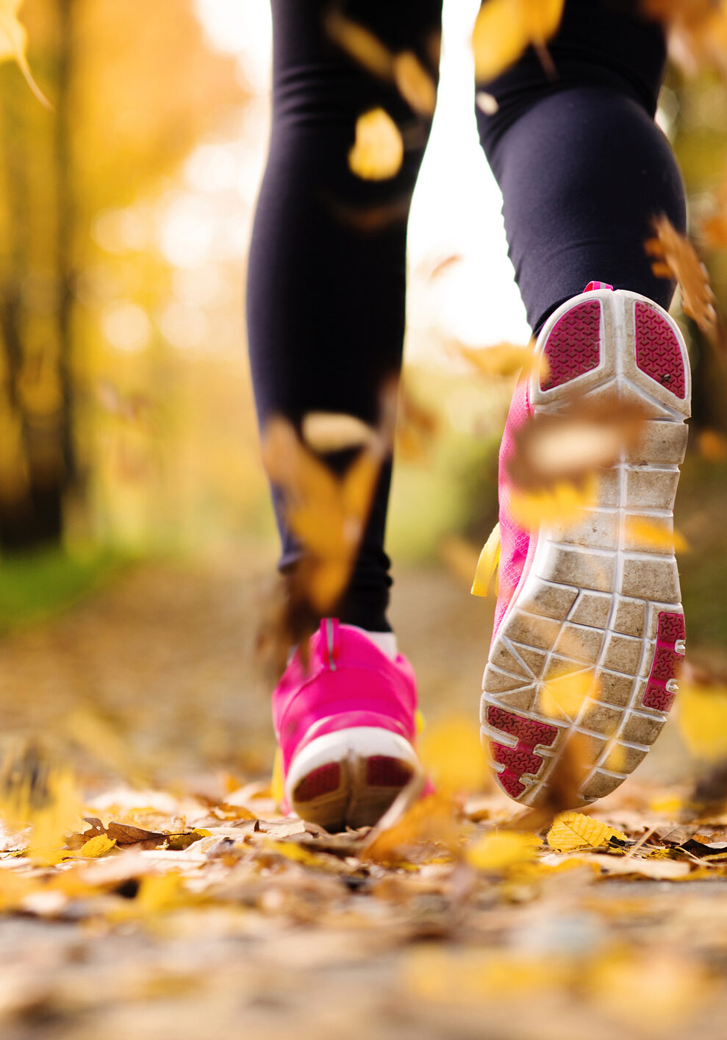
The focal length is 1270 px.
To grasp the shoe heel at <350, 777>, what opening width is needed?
6.5 centimeters
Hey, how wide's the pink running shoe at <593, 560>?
8.1 centimeters
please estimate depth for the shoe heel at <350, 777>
62.1 centimeters
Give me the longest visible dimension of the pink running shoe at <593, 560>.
23.5 centimeters
